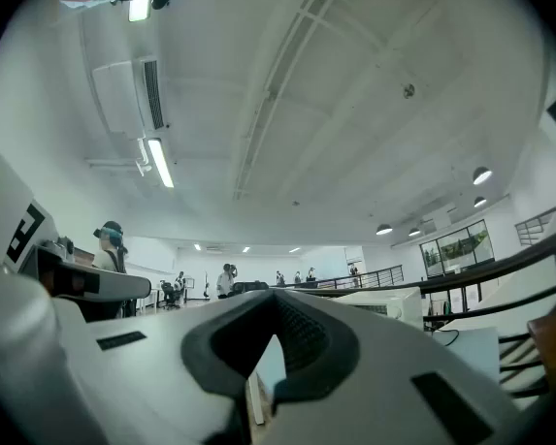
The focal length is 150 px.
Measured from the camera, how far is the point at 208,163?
2.783 m

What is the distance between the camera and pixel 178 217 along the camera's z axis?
3418 mm

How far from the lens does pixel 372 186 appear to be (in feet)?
12.369

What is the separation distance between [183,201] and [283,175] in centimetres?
276.6

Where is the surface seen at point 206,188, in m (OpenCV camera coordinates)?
(-1.844, -0.871, 3.486)

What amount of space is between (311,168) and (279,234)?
1.916 meters

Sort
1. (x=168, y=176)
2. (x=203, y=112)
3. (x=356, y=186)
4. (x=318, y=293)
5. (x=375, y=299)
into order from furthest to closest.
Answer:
(x=356, y=186) > (x=168, y=176) > (x=203, y=112) > (x=318, y=293) > (x=375, y=299)

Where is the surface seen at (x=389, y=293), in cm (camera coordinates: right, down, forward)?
(56.5, 36.1, 59.5)

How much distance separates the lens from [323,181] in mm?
3664

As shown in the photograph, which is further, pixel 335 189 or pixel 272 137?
pixel 335 189

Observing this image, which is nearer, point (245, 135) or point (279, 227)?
point (245, 135)

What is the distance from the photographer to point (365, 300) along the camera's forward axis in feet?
1.941

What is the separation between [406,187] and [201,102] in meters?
5.319

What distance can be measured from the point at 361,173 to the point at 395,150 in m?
0.992

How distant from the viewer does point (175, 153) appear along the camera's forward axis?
2.389 metres

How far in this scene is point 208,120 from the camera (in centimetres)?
195.2

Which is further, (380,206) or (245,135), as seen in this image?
(380,206)

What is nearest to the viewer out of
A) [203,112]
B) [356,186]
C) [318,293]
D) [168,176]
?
[318,293]

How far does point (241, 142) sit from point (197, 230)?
8.072 feet

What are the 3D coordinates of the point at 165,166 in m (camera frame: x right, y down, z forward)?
(-1.899, -0.946, 2.018)

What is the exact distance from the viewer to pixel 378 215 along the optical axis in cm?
461.2

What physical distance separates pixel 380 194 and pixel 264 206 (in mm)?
3551

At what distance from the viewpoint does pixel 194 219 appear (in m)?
3.535
